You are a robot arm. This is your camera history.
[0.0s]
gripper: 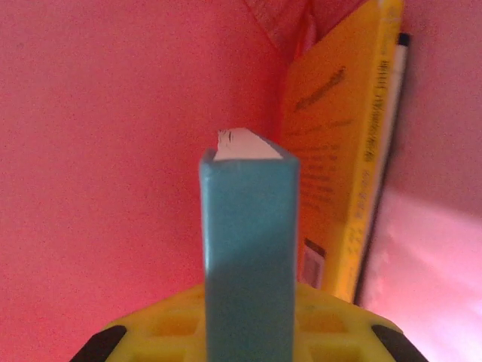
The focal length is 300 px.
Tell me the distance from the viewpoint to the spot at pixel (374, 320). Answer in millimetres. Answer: around 63mm
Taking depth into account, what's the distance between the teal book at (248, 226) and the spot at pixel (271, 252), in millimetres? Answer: around 6mm
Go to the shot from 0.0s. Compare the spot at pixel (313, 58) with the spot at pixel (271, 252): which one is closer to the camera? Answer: the spot at pixel (271, 252)
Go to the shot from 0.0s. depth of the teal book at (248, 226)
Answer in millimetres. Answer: around 48mm
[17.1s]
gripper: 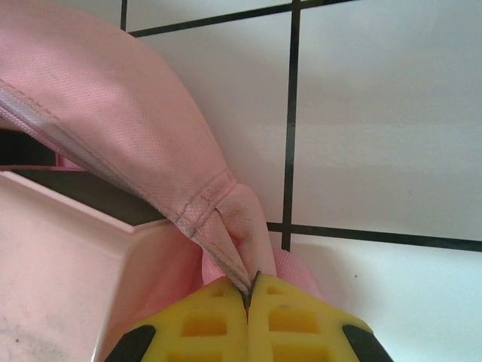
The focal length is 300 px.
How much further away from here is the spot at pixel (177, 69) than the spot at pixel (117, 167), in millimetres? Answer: around 62mm
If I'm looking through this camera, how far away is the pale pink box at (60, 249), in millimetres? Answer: around 72mm
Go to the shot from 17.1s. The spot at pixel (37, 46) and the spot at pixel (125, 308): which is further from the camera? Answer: the spot at pixel (37, 46)
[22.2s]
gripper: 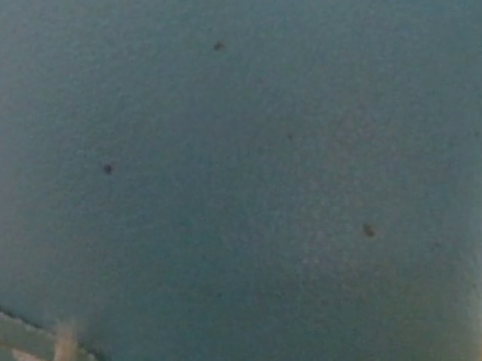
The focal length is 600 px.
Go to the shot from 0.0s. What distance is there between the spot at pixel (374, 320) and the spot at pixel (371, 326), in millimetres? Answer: around 3mm
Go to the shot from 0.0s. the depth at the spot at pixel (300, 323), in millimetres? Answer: around 68mm
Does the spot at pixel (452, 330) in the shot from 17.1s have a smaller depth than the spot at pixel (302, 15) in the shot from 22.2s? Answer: no
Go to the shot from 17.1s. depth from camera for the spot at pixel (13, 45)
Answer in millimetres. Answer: around 96mm
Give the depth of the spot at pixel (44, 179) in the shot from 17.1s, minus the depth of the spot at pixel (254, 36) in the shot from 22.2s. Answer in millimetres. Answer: 37mm
